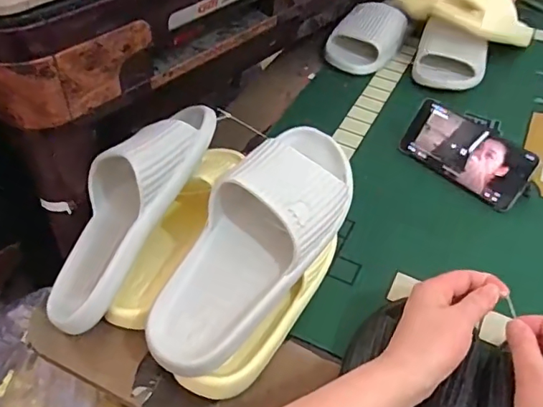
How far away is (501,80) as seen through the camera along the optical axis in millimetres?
835

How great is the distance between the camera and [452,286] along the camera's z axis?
42.8 centimetres

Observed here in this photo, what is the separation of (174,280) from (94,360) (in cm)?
11.1

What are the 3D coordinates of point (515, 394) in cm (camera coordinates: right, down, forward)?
(18.0, 14.1, 37.2)

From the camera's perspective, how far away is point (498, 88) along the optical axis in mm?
819

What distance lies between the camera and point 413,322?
39.9 cm

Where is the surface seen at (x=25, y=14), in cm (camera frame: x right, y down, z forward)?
(-19.6, -15.1, 40.2)

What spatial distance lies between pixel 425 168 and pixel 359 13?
1.114 feet

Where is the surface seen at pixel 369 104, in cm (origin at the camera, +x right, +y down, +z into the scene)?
(15.1, -15.3, 77.6)

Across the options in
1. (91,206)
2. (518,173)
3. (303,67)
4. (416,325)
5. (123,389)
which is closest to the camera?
(416,325)

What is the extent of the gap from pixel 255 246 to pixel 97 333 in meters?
0.18

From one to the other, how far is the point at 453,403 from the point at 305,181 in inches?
8.48

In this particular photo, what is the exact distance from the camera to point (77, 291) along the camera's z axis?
48.2 cm

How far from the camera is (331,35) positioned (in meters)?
0.86

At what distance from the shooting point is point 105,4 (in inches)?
17.72

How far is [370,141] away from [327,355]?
33.2 centimetres

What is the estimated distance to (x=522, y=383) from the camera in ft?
1.21

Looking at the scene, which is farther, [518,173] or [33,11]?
[518,173]

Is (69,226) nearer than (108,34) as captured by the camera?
No

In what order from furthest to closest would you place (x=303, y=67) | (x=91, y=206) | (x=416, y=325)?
(x=303, y=67) → (x=91, y=206) → (x=416, y=325)

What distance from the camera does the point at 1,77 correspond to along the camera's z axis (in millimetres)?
420

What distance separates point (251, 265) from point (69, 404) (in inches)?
10.55

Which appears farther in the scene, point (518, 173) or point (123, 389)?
point (518, 173)
